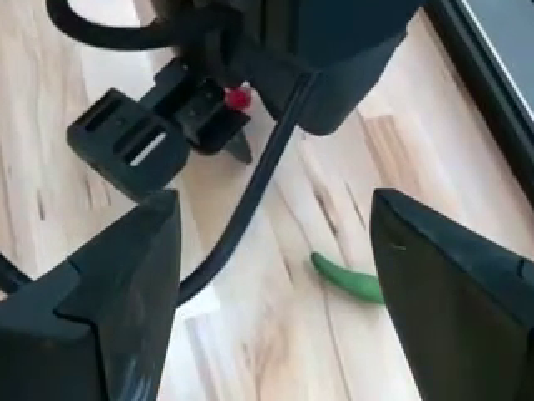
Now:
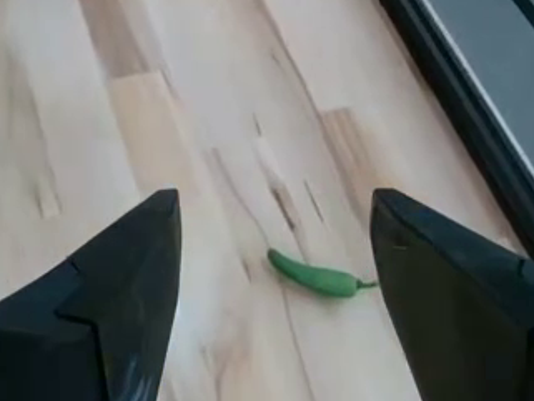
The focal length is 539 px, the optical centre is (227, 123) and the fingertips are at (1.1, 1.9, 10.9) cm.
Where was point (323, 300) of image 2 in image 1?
[363, 304]
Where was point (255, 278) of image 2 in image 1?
[297, 280]
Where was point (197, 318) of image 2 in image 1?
[239, 316]
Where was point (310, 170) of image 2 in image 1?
[353, 176]
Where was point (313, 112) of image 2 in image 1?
[357, 117]
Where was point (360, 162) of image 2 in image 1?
[402, 170]
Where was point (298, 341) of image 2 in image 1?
[337, 343]
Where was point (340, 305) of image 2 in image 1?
[378, 309]
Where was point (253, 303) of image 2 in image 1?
[294, 304]
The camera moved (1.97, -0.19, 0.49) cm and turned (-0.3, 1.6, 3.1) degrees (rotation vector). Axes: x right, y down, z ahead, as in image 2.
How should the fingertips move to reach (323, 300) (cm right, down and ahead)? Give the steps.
In image 1: (363, 304)
Lens distortion: small
Without the rotation = (363, 304) rotated by (0.3, -1.6, -3.1) degrees = (356, 292)
Disparity in x = 356 - 323 = 33 px
Pixels from centre = 356 - 227 = 129 px
Depth = (focal length * move right - pixels from centre * move ahead) / disparity = (539 * 1.97 - 129 * 0.49) / 33 = (1061.83 - 63.21) / 33 = 998.62 / 33 = 30.3 cm
Right of the camera = (x - centre x) * depth / focal length = (323 - 227) * 30.3 / 539 = 5.4 cm
Down from the camera = (y - centre y) * depth / focal length = (300 - 123) * 30.3 / 539 = 10.0 cm
Offset = (right, down, depth) - fingertips = (5.4, 10.0, 30.3) - (1.1, 1.9, 10.9) = (4.3, 8.1, 19.4) cm
If I closed now, would that point be between the fingertips? no
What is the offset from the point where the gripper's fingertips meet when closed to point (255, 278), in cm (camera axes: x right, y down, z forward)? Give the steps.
In image 1: (297, 280)
Lens distortion: small
Without the rotation = (297, 280) rotated by (0.3, -1.6, -3.1) degrees = (290, 273)
Disparity in x = 290 - 255 = 35 px
Pixels from centre = 290 - 227 = 63 px
Depth = (focal length * move right - pixels from centre * move ahead) / disparity = (539 * 1.97 - 63 * 0.49) / 35 = (1061.83 - 30.87) / 35 = 1030.96 / 35 = 29.5 cm
Right of the camera = (x - centre x) * depth / focal length = (255 - 227) * 29.5 / 539 = 1.5 cm
Down from the camera = (y - centre y) * depth / focal length = (278 - 123) * 29.5 / 539 = 8.5 cm
Offset = (right, down, depth) - fingertips = (1.5, 8.5, 29.5) - (1.1, 1.9, 10.9) = (0.4, 6.6, 18.6) cm
If I closed now, would that point be between the fingertips? no
